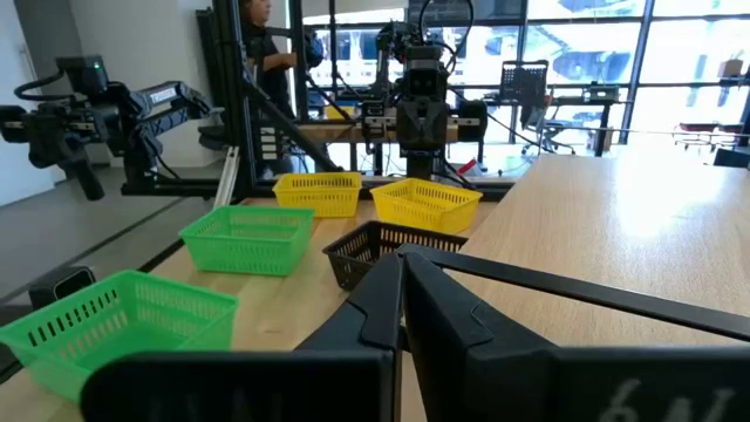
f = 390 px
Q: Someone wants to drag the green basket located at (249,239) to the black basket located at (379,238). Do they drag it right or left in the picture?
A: right
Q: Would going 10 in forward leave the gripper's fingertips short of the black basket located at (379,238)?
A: yes
